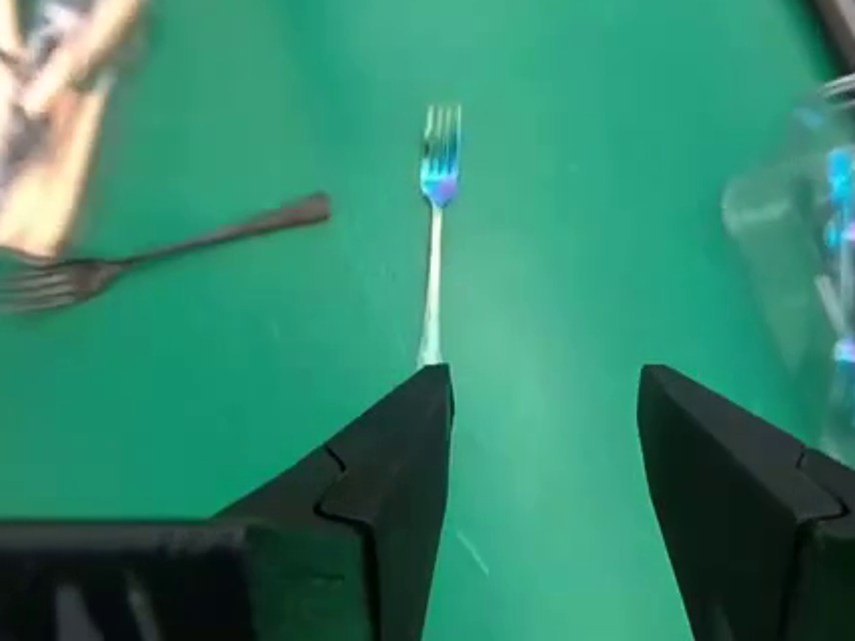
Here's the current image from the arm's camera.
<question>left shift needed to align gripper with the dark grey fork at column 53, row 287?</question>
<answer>yes</answer>
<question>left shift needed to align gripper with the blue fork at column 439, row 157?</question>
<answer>yes</answer>
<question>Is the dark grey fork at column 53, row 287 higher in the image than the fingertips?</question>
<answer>yes</answer>
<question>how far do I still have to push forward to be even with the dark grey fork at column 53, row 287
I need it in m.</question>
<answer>0.283 m</answer>
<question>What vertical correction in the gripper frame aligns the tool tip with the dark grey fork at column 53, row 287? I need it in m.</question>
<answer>down by 0.089 m</answer>
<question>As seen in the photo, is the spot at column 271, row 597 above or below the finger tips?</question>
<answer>below</answer>
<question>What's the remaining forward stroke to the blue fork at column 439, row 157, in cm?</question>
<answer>37.3 cm</answer>
